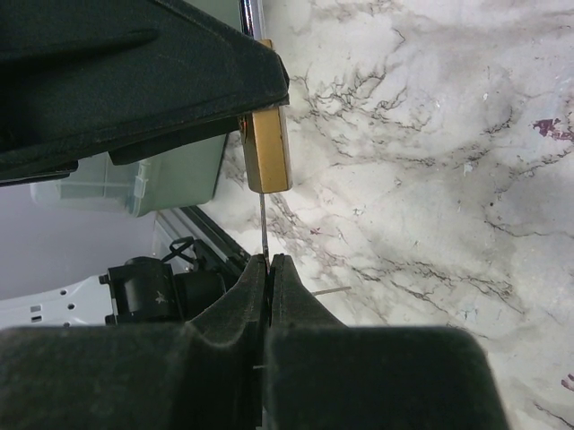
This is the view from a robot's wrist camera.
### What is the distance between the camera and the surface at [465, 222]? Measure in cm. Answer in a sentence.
The distance from the camera to the surface at [465, 222] comes out to 22.8cm.

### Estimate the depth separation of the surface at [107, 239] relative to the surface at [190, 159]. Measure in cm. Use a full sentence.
Compared with the surface at [190, 159], the surface at [107, 239] is farther from the lens by 22.2cm.

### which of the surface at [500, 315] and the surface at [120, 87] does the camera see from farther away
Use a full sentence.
Given the surface at [500, 315] and the surface at [120, 87], the farther one from the lens is the surface at [500, 315].

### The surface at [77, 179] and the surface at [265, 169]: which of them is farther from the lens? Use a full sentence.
Between the surface at [77, 179] and the surface at [265, 169], the more distant from the lens is the surface at [77, 179].

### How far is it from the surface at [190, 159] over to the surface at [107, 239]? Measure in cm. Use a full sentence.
The segment joining the surface at [190, 159] and the surface at [107, 239] has a length of 33.4cm.

